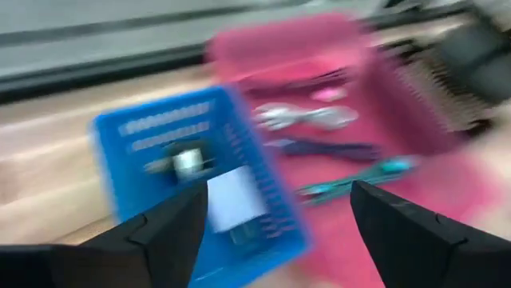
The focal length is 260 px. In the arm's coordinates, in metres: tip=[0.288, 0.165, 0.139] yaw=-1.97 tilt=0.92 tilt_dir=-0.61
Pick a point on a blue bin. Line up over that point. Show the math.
Blue bin: at (136, 131)
Spot straight below the gripper: (224, 251)
Error right in the image ≈ -0.093 m
Error up in the image ≈ 0.097 m
Image right, in the arm's axes = (cos(yaw), sin(yaw)) = (cos(-1.97), sin(-1.97)) = (-0.389, -0.921)
Image up, in the arm's axes = (-sin(yaw), cos(yaw)) = (0.921, -0.389)
Move = error right × image right + error up × image up = -0.093 × (-0.389, -0.921) + 0.097 × (0.921, -0.389) = (0.126, 0.048) m
New position = tip + move = (0.288, 0.165) + (0.126, 0.048) = (0.414, 0.213) m
Distance to move = √(0.126² + 0.048²) = 0.135 m
Already lined up (within 0.02 m)? 0.135 ≥ 0.02, so no
